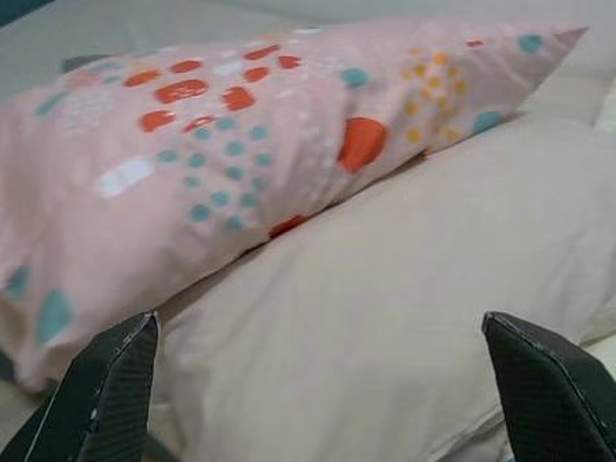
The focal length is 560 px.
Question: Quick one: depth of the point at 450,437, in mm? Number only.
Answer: 428

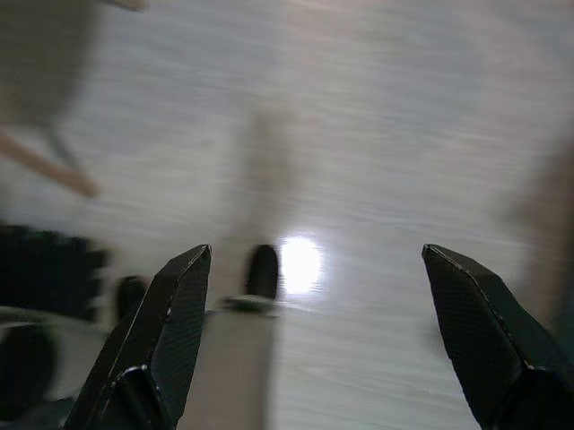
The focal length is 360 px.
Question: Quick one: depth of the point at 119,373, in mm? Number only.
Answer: 65

